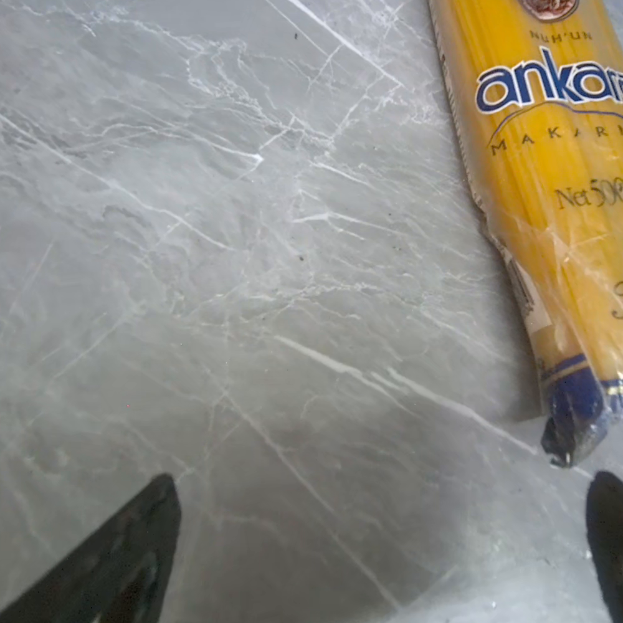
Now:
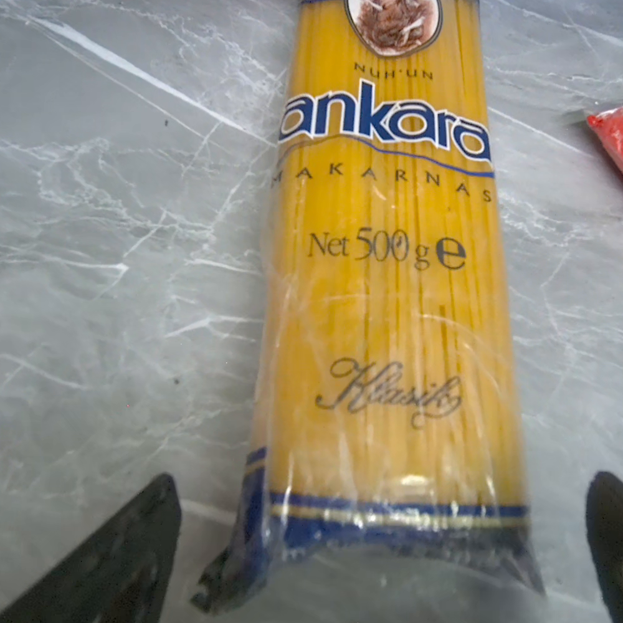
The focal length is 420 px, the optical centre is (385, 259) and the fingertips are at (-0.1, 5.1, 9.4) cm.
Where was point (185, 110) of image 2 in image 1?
[312, 27]
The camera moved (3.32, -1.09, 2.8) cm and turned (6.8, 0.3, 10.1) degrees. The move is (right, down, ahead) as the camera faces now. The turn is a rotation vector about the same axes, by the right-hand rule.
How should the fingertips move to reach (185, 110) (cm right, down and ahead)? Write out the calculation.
In image 1: (312, 27)
Lens distortion: small
With the camera's turn undone = (312, 27) rotated by (-6.8, -0.3, -10.1) degrees = (280, 103)
Shift in x = 280 − 185 = 95 px
Pixels from centre = 280 − 385 = -105 px
Depth = (focal length × move right − pixels from centre × move ahead) ÷ shift = (420 × 3.32 − (-105) × 2.8) ÷ 95 = (1394.4 − (-294)) ÷ 95 = 1688.4 ÷ 95 = 17.8 cm
Right of the camera ≈ -8.4 cm
Down from the camera ≈ -5.9 cm
Offset = (right, down, depth) − fingertips = (-8.4, -5.9, 17.8) − (-0.1, 5.1, 9.4) = (-8.3, -11.0, 8.4) cm
Between the fingers? no
